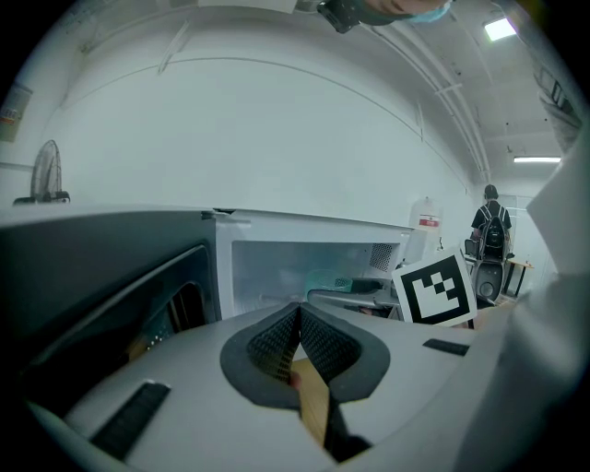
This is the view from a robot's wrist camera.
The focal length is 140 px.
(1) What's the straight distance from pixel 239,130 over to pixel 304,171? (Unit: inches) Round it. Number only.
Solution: 17
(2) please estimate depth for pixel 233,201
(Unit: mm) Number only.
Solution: 669
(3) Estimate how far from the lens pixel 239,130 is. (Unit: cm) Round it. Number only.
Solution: 61
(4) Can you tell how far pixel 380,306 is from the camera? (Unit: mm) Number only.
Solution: 122
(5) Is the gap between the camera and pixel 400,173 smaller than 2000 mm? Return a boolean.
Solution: True
